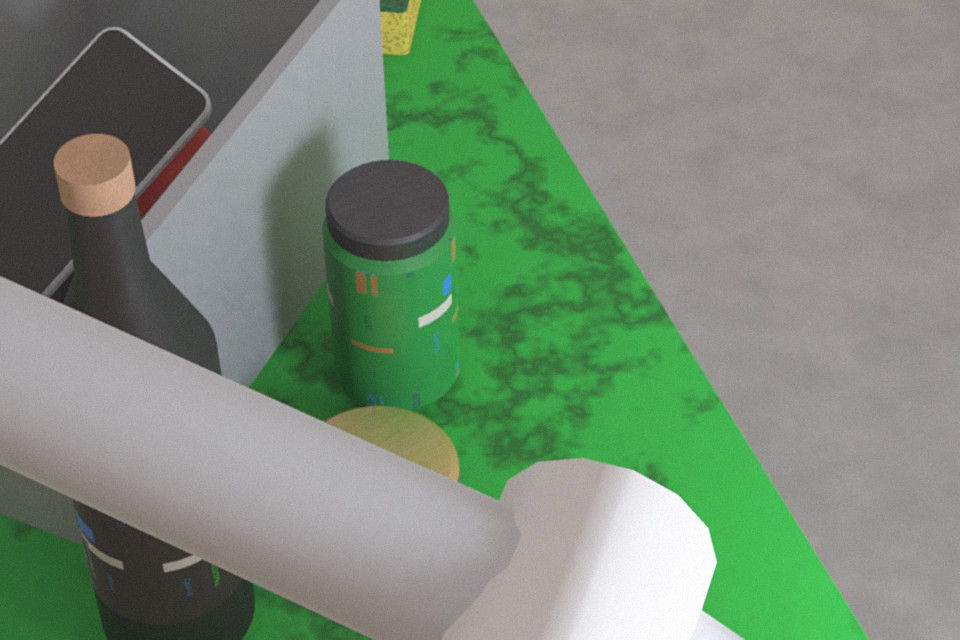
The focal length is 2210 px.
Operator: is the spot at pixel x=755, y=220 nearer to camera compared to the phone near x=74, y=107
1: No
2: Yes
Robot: 1
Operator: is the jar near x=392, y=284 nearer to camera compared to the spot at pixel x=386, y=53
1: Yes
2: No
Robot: 1
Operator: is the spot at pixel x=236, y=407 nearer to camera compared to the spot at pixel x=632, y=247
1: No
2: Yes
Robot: 2
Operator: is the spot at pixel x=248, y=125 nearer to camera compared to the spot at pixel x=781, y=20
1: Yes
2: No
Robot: 1
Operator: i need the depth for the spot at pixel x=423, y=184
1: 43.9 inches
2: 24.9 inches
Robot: 1
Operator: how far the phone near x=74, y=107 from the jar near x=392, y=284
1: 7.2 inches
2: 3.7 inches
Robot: 1
